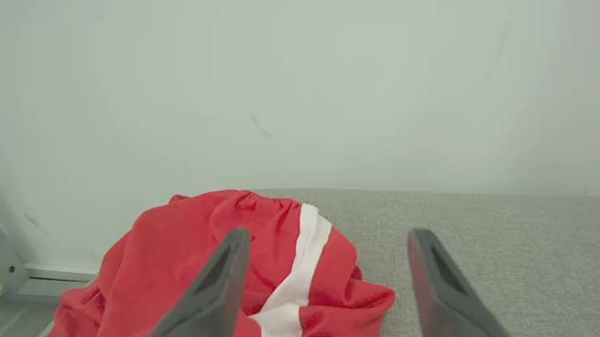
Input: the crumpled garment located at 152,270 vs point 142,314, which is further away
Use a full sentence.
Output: In this photo, of the crumpled garment located at 152,270 and point 142,314, the more distant one is the crumpled garment located at 152,270.
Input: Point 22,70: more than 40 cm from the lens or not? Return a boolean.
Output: true
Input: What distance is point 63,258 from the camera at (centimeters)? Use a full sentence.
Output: Point 63,258 sits 74.4 cm from the camera.
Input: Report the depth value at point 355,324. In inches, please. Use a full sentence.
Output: The camera sees point 355,324 at a depth of 8.0 in.
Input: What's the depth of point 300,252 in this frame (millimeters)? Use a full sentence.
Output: Along the camera's viewing axis, point 300,252 is 238 mm out.
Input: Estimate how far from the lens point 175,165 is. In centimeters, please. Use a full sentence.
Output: Seen from the camera, point 175,165 lies at a depth of 60.4 cm.
